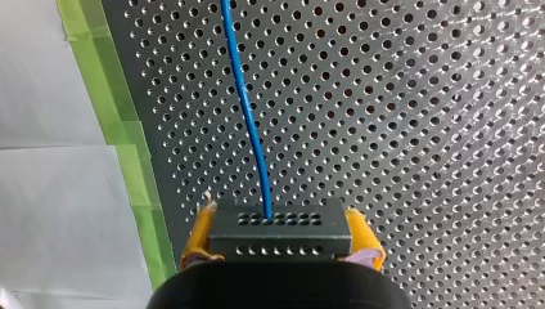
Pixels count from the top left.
Please tell me the depth of point (327, 54) as seen from the camera.
Answer:
Its depth is about 379 mm.
Give an estimate of the distance between point (508, 67) and point (486, 76).
Answer:
The distance is about 19 mm.
Please determine how far apart point (12, 25) and point (327, 54) are.
Answer:
Straight line: 344 mm.
